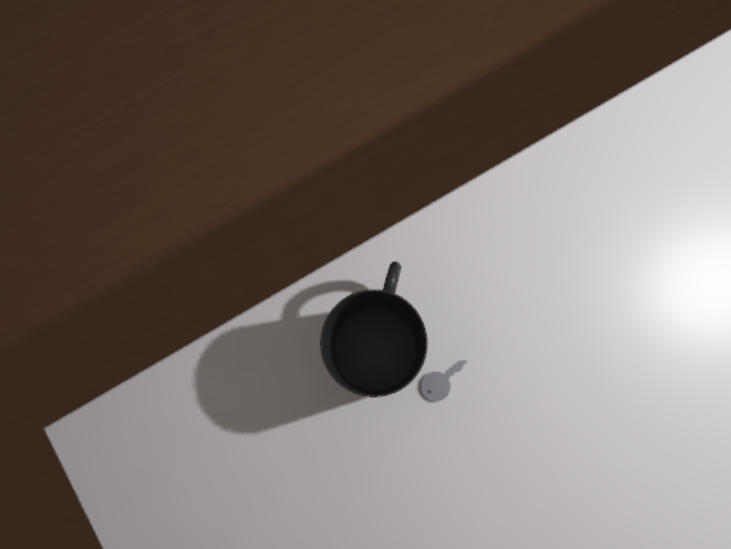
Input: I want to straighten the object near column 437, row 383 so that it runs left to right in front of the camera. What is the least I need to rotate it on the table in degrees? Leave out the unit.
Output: 58
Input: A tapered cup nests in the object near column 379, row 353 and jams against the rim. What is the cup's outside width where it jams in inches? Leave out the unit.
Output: 3.2
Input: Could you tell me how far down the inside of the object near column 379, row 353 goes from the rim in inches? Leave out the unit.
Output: 4.0
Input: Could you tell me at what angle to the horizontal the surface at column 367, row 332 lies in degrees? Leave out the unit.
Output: 0
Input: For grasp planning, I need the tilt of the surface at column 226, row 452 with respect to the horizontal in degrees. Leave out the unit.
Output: 0
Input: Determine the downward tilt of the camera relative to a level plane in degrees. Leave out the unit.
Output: 81
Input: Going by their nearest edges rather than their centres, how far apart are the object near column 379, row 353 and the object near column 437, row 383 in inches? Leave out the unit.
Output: 0.5
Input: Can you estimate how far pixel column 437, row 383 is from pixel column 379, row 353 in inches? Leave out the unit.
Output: 2.4
